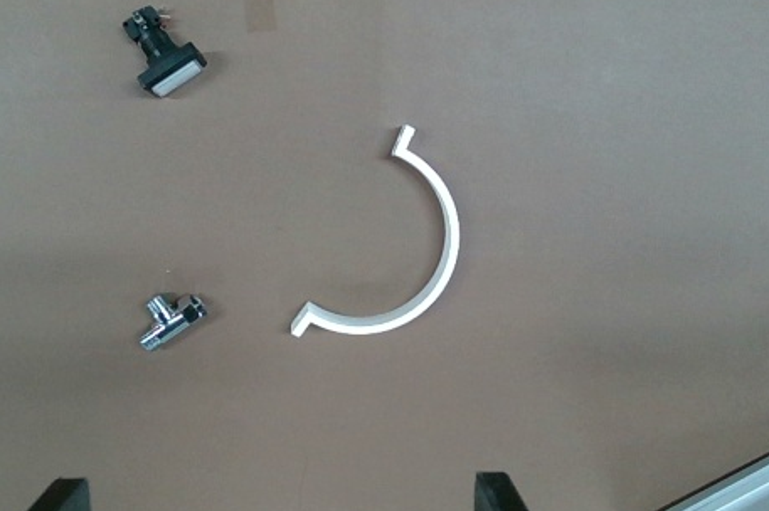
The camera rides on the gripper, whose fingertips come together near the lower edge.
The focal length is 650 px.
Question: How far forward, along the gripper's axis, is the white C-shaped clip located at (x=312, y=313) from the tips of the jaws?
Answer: 37.5 cm

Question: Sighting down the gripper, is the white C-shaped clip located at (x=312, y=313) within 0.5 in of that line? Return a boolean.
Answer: false

